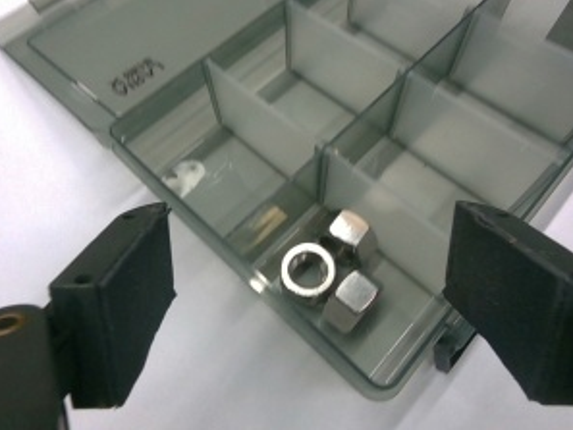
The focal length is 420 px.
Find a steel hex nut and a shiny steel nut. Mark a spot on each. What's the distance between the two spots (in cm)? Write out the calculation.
Steel hex nut: at (350, 240), depth ≈ 15.2 cm
Shiny steel nut: at (354, 299), depth ≈ 14.1 cm
Offset across the image ≈ 1.9 cm
Depth offset = 15.2 - 14.1 = 1.1 cm
Straight-line distance = √(offset across the image² + depth offset²) = √(1.9² + 1.1²) = 2.2 cm
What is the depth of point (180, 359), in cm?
15.6
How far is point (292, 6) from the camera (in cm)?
17.9
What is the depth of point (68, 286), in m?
0.064
